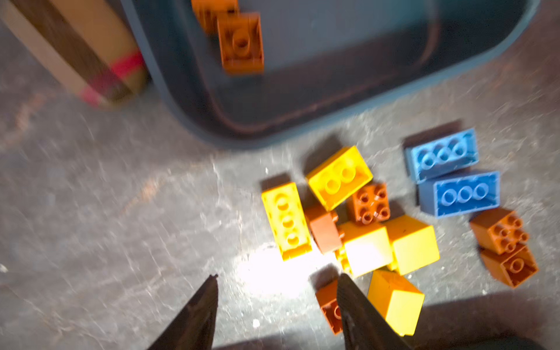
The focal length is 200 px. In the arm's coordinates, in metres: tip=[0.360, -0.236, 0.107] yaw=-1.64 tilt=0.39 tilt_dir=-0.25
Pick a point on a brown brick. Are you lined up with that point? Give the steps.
Brown brick: at (329, 305)
Spot straight below the gripper: (268, 225)
Error right in the picture ≈ 0.056 m
Error up in the picture ≈ -0.071 m
Picture right, in the arm's axes = (cos(yaw), sin(yaw)) = (cos(-1.64), sin(-1.64)) = (-0.069, -0.998)
Picture up, in the arm's axes = (-sin(yaw), cos(yaw)) = (0.998, -0.069)
Move = error right · picture right + error up · picture up = 0.056 · (-0.069, -0.998) + (-0.071) · (0.998, -0.069) = (-0.075, -0.051) m
Target = tip + move = (0.360, -0.236) + (-0.075, -0.051) = (0.285, -0.287) m
Distance to move = √((-0.075)² + (-0.051)²) = 0.091 m
Lined up (within 0.02 m)? 0.091 ≥ 0.02, so no
